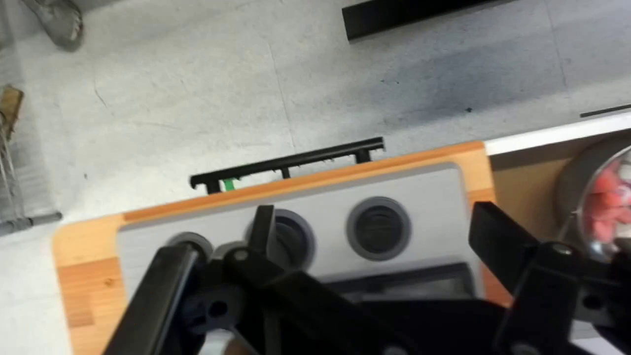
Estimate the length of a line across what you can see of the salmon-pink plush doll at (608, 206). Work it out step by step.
Real size ≈ 6.5 cm
Edge pixels: (608, 166), (608, 242)
Size in the image = 242 − 166 = 76 px
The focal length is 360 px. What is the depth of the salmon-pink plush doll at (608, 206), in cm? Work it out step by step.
Distance = focal length × real size ÷ size in the image = 360 × 6.5 ÷ 76 = 30.8 cm
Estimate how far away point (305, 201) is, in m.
0.286
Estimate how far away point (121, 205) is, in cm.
98.2
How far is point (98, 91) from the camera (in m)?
0.975
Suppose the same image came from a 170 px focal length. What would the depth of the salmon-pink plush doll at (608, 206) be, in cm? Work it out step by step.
Distance = focal length × real size ÷ size in the image = 170 × 6.5 ÷ 76 = 14.5 cm
